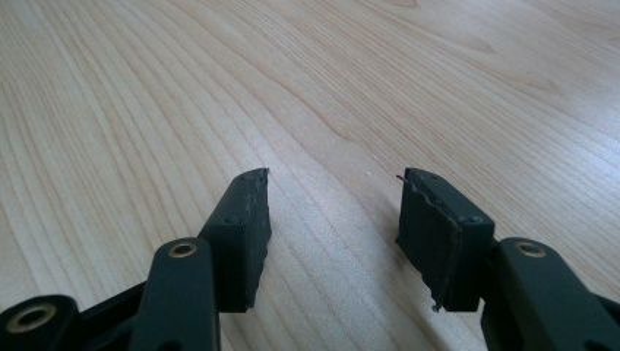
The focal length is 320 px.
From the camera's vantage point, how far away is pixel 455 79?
0.487ft

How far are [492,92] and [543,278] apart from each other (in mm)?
113

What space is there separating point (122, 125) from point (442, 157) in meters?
0.134

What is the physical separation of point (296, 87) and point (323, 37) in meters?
0.039

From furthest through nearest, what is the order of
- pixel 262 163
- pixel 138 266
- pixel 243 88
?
pixel 243 88
pixel 262 163
pixel 138 266

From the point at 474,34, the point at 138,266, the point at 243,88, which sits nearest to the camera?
the point at 138,266

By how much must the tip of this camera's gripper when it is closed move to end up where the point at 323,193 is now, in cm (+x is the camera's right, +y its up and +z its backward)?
(-0.3, 0.0, -0.5)

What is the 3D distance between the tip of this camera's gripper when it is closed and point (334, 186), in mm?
7

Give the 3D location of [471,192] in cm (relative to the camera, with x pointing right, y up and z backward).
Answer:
(6.0, -0.6, -11.7)

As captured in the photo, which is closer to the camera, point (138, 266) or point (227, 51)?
point (138, 266)

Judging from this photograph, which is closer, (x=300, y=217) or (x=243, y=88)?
(x=300, y=217)

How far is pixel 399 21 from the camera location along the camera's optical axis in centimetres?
17.2

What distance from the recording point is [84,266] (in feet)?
0.340

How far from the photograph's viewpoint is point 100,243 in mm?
108

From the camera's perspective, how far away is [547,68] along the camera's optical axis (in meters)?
0.153

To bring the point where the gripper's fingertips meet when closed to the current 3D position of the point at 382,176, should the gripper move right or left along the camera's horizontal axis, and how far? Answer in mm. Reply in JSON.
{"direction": "right", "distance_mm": 19}

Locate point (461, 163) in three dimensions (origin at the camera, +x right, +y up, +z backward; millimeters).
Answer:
(59, 5, -124)

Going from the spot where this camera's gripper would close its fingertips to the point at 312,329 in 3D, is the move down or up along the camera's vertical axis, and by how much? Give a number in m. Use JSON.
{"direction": "down", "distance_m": 0.039}

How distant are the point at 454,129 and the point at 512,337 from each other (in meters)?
0.092

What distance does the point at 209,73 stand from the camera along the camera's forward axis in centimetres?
15.1

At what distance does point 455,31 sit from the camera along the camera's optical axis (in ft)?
0.550

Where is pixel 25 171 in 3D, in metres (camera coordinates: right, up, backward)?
(-0.111, 0.001, -0.123)

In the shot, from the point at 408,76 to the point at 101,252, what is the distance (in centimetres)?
14.4

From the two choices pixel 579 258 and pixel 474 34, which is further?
pixel 474 34

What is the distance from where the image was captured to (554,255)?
0.198 ft

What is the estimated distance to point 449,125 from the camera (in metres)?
0.134

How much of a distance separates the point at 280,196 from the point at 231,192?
3.7 centimetres
